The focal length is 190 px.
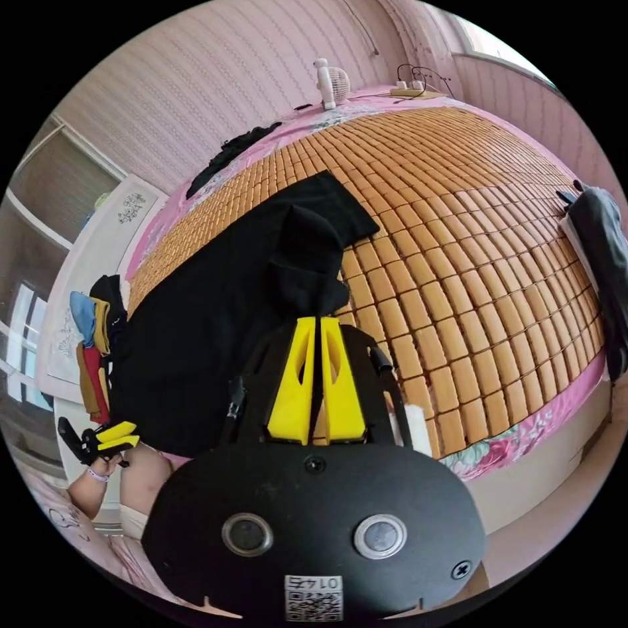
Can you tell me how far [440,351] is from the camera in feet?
0.467

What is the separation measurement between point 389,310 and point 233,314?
0.682 feet

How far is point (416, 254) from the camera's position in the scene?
0.596 feet

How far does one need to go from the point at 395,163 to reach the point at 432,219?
0.544 ft

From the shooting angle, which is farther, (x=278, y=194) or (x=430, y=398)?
(x=278, y=194)

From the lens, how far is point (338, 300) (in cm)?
19.2

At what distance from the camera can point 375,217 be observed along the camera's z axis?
222 millimetres

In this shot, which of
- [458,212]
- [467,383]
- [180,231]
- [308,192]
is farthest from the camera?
[180,231]

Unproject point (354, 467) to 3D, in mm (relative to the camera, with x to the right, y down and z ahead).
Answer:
(11, 43, 41)

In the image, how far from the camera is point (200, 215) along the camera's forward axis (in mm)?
549

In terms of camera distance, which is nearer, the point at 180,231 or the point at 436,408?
the point at 436,408

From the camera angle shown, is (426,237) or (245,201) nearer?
(426,237)

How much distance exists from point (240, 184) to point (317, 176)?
0.332 meters

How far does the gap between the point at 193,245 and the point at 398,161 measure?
54.4cm

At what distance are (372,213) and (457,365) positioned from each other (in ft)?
0.686

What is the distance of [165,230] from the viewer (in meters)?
0.747

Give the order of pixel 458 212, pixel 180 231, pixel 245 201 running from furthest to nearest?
pixel 180 231 → pixel 245 201 → pixel 458 212

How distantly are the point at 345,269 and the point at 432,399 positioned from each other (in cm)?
16.3

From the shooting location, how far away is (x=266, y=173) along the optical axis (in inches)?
17.06

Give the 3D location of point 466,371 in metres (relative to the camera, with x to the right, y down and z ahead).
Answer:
(0.135, 0.050, 0.126)

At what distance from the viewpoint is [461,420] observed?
0.372 feet

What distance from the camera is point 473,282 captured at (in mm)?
146

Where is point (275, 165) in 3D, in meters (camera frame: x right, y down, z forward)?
(-0.114, -0.437, 0.441)
